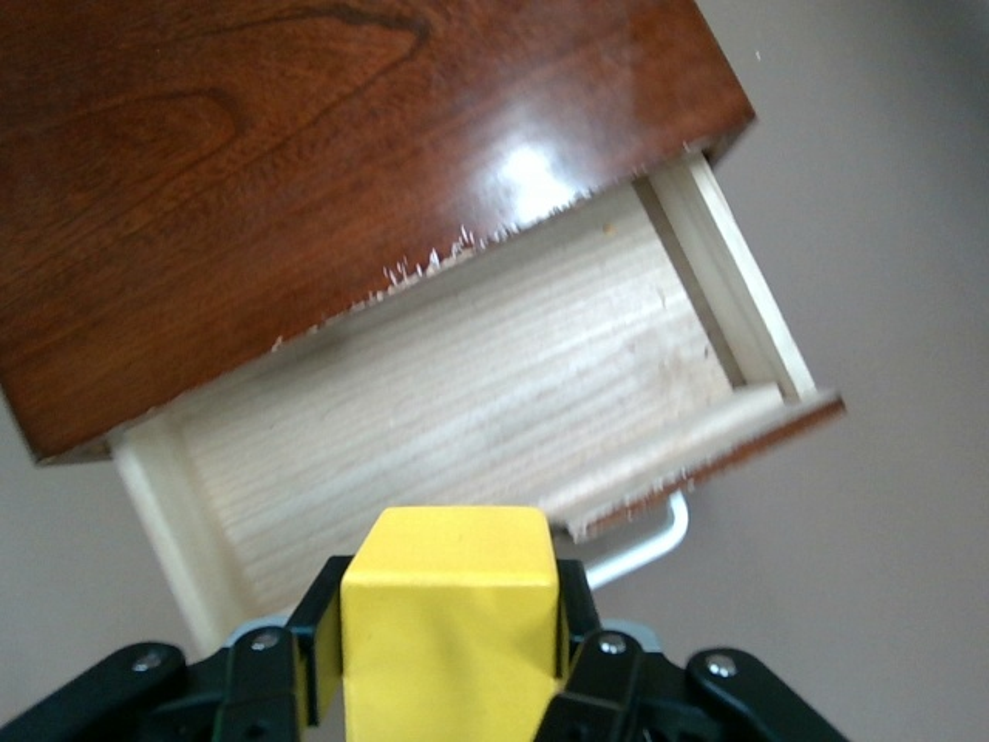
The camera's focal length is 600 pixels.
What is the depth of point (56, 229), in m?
0.258
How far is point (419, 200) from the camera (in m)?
0.257
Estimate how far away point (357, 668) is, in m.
0.135
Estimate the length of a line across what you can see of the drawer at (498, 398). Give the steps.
Actual size ≈ 31.8 cm
Edge pixels: (158, 551), (763, 280)
Size in the image = sqrt((763 - 158)^2 + (551 - 280)^2) = 663 px
